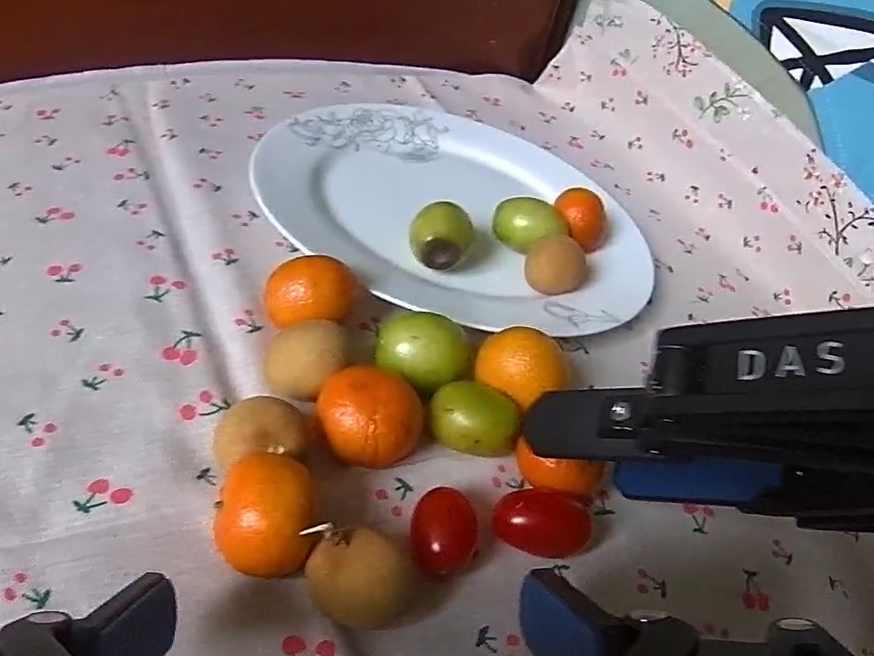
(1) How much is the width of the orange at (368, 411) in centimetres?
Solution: 3.4 cm
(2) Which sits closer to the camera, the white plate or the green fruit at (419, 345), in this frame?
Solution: The green fruit
